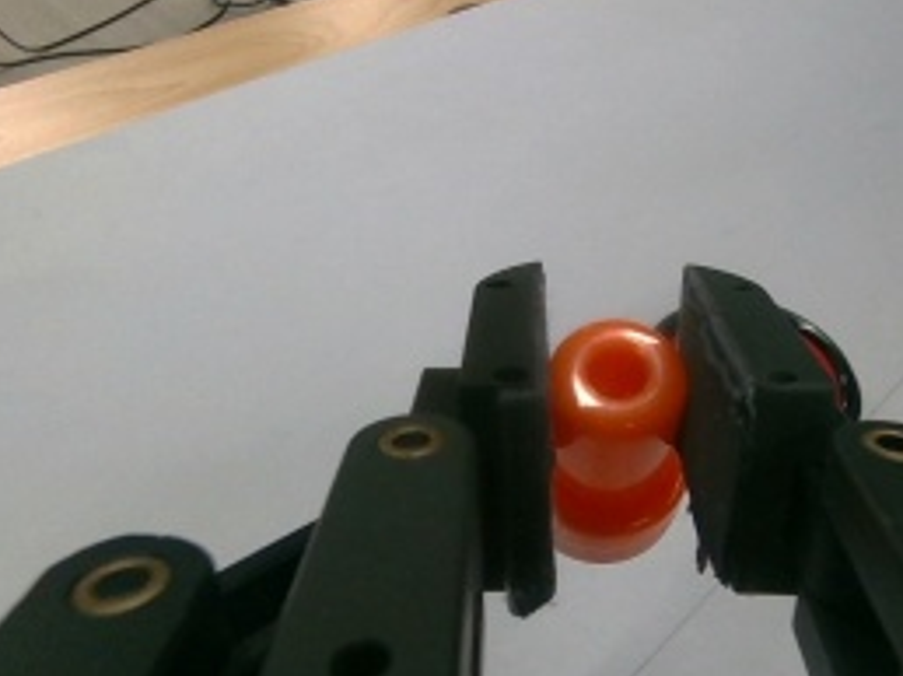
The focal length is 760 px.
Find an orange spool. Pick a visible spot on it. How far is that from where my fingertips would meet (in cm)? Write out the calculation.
Where the fingertips would meet: pixel (593, 370), depth ≈ 10.8 cm
Orange spool: pixel (617, 387), depth ≈ 10.6 cm
Forward = object depth − fingertip depth = 10.6 − 10.8 = -0.2 cm
Right of the fingertips ≈ 0.3 cm
Down from the fingertips ≈ 0.2 cm
Total distance = √(forward² + right² + down²) = √((-0.2)² + 0.3² + 0.2²) = 0.4 cm
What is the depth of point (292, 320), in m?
0.251
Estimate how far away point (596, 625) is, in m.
0.192
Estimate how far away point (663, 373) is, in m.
0.104
